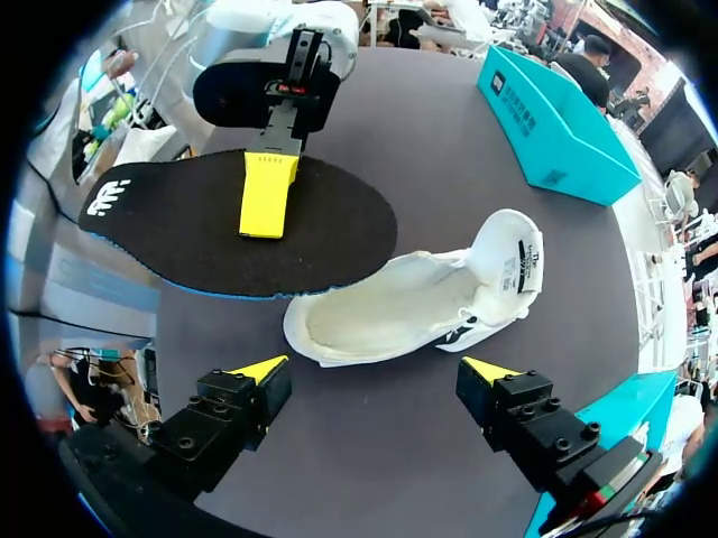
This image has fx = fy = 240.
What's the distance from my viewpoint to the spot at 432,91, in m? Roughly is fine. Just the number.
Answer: 0.40
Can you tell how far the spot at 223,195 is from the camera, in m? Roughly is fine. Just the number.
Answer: 0.10
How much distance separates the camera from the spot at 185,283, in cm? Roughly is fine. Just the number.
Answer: 8
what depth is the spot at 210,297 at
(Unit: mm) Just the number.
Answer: 273
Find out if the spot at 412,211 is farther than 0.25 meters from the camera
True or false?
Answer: true
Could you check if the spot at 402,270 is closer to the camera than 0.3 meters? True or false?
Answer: true
